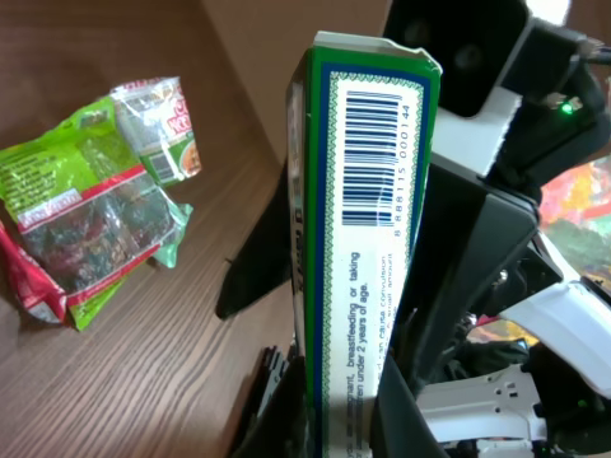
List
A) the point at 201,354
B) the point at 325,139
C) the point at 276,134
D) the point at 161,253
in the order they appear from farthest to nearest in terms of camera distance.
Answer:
the point at 276,134 → the point at 201,354 → the point at 161,253 → the point at 325,139

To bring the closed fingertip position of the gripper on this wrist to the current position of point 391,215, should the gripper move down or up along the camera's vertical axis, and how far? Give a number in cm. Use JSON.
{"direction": "up", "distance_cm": 3.6}

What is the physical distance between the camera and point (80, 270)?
363mm

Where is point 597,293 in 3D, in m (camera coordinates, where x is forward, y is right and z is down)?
(0.289, 0.220, 0.048)

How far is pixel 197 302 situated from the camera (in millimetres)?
528

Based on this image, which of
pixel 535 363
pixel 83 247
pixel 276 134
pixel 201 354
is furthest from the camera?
pixel 276 134

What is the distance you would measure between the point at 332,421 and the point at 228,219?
0.588m

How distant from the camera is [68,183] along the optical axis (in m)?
0.361

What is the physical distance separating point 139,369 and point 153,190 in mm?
177

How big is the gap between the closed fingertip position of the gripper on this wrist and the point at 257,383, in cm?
54.0

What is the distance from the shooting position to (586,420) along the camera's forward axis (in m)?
0.347

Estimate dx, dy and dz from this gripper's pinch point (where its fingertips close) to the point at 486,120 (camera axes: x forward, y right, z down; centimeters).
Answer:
(4.3, 5.5, -7.2)

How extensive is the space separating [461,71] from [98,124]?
0.368 m

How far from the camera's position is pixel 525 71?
12.3cm

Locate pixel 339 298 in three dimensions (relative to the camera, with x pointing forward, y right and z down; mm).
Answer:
(67, 6, 11)

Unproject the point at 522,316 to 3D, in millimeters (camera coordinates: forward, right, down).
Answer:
(280, 155, 62)

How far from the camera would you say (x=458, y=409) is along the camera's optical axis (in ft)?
1.339

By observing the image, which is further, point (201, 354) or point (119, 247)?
point (201, 354)

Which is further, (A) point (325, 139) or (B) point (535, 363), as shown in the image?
(B) point (535, 363)

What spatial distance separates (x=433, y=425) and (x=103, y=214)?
1.242 ft

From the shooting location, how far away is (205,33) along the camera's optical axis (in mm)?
758

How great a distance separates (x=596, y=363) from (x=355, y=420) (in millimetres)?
328

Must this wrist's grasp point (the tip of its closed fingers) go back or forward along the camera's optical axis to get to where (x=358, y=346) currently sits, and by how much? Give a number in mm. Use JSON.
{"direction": "back", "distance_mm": 25}

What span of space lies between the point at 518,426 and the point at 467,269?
14.08 inches

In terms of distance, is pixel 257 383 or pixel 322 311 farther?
pixel 257 383

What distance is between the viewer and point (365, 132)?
0.196ft

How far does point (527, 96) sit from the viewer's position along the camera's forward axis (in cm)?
12.8
